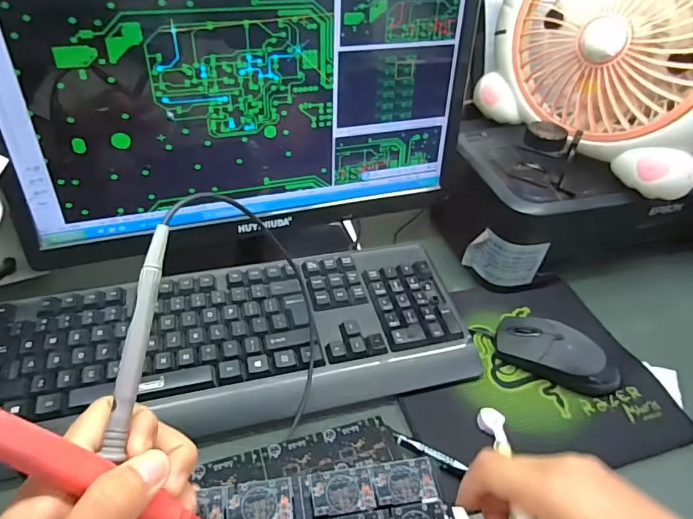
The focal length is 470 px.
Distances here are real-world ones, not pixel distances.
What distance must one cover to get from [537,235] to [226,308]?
1.055 feet

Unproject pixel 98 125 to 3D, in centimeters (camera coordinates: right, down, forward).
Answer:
(-20.9, -11.3, 38.2)

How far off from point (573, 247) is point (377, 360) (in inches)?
10.25

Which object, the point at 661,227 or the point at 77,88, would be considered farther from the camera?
the point at 661,227

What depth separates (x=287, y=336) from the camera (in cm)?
43.7

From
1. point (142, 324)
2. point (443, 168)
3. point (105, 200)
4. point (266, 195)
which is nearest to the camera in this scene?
point (142, 324)

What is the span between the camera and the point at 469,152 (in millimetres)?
534

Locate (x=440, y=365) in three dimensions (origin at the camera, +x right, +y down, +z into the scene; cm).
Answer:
(8.6, 9.7, 45.1)

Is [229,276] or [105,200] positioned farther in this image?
[229,276]

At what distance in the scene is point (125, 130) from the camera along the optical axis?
15.41 inches

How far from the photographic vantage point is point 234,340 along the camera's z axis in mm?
429

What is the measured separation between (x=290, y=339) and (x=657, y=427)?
1.102ft

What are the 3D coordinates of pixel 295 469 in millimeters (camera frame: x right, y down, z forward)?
(-32, 129, 301)

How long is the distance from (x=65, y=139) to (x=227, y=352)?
8.95 inches

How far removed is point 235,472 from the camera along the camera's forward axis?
297 millimetres

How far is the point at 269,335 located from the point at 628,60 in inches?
16.85

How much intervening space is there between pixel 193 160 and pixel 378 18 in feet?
0.695

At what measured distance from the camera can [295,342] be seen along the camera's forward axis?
434 mm

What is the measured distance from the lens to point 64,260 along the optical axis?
1.450 feet

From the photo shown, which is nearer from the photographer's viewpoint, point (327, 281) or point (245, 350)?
point (245, 350)

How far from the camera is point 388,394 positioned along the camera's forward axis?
43.8 centimetres

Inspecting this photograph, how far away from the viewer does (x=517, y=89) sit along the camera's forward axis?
21.21 inches

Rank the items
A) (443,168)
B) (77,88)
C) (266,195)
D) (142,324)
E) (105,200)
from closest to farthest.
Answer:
(142,324)
(77,88)
(105,200)
(266,195)
(443,168)
